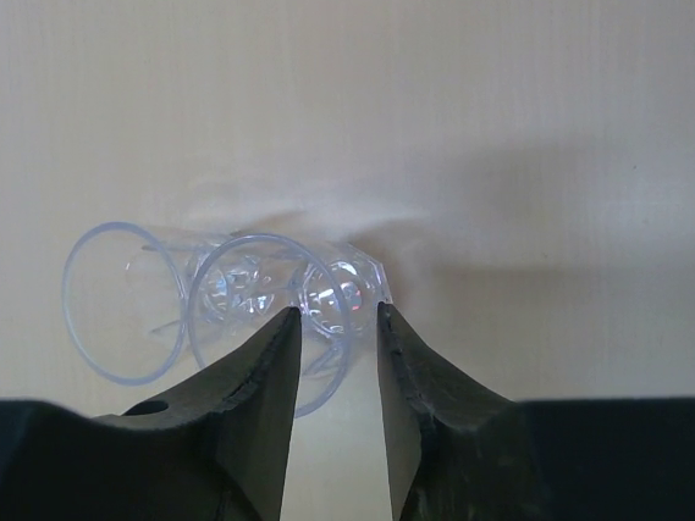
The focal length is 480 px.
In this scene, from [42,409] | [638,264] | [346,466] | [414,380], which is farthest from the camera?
[346,466]

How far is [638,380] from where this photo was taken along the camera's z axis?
0.18 meters

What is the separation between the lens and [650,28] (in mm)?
172

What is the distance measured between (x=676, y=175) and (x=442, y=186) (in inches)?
3.41

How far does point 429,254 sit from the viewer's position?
0.21 m

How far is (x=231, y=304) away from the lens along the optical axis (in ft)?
0.83

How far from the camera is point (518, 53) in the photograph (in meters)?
0.19

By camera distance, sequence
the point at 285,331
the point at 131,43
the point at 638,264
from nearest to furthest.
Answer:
the point at 285,331, the point at 638,264, the point at 131,43

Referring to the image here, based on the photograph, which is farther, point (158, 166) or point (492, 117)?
point (158, 166)

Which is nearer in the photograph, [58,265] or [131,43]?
[131,43]

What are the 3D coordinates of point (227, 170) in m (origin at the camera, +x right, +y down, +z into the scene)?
(-0.061, -0.046, 0.247)

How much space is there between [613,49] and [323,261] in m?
0.15

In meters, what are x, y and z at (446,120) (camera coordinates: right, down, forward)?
(0.042, -0.060, 0.203)

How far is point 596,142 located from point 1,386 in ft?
1.28

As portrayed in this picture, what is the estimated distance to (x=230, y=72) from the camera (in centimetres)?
24.1

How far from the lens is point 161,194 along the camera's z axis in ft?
0.87

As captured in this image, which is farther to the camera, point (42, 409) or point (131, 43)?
point (131, 43)

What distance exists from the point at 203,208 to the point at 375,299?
0.345 ft

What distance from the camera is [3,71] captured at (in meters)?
0.30

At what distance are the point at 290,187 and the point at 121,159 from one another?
110 mm

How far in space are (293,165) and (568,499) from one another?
216 millimetres

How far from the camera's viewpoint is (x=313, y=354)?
9.37 inches

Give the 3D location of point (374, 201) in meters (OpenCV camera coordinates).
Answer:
(0.012, -0.027, 0.219)
